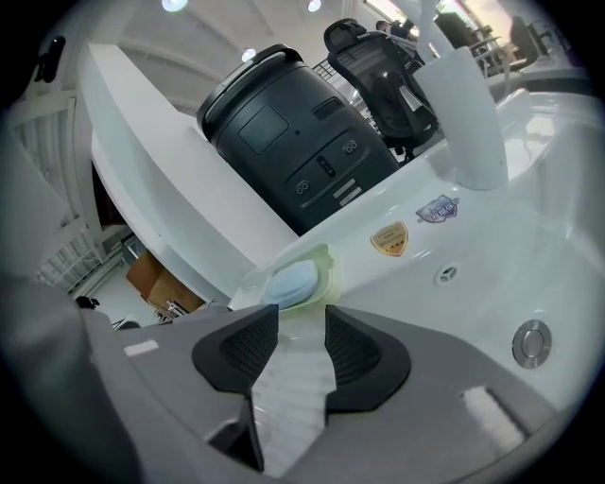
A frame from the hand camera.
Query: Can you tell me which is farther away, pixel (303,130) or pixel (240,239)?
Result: Pixel (303,130).
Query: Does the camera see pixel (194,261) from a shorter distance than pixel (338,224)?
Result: No.
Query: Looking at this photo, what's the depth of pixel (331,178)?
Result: 0.482 m.
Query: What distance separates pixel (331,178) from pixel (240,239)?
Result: 0.367 m.
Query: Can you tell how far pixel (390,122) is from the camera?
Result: 0.604 m.
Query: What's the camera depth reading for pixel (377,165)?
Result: 0.468 m.
